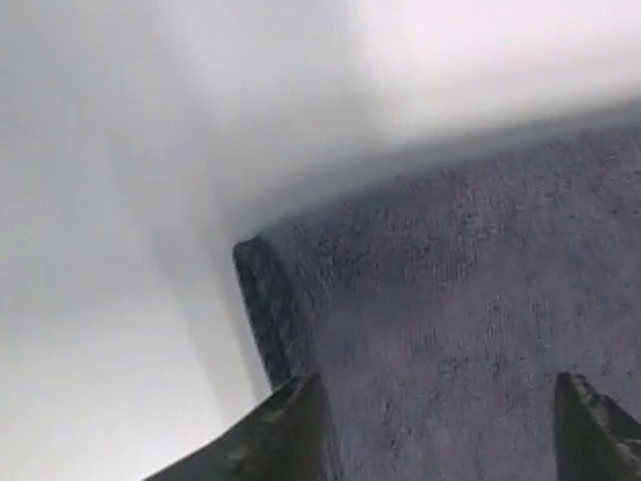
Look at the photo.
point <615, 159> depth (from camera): 18 cm.
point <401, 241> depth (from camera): 17 cm.
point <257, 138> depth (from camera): 17 cm.
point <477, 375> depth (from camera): 19 cm.
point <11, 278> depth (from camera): 16 cm.
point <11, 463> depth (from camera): 17 cm.
